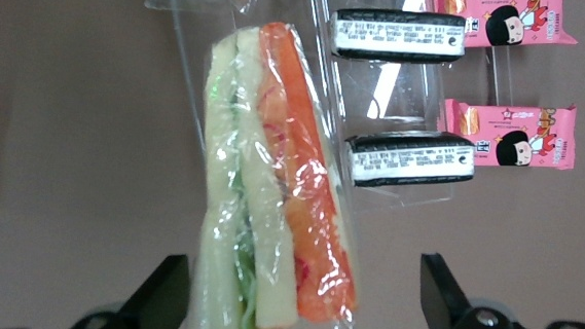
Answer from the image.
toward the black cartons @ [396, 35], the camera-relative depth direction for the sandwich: farther
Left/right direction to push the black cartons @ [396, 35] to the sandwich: left.
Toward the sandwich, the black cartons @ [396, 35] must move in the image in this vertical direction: down.
